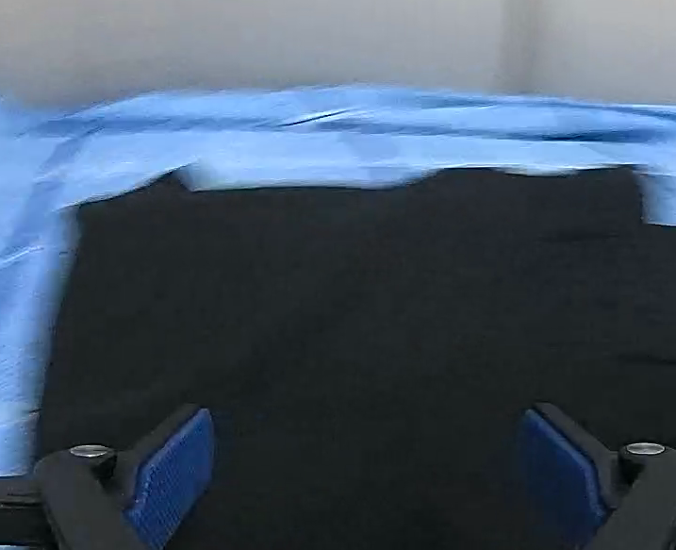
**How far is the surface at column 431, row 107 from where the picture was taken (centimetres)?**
56.7 centimetres

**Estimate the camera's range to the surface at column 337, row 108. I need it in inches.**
21.2 inches

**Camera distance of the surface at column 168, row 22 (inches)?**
21.1 inches

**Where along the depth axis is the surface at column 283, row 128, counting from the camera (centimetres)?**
51.3 centimetres

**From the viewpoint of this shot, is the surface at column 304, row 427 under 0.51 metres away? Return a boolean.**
true

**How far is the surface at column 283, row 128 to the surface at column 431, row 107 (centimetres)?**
13.3 centimetres

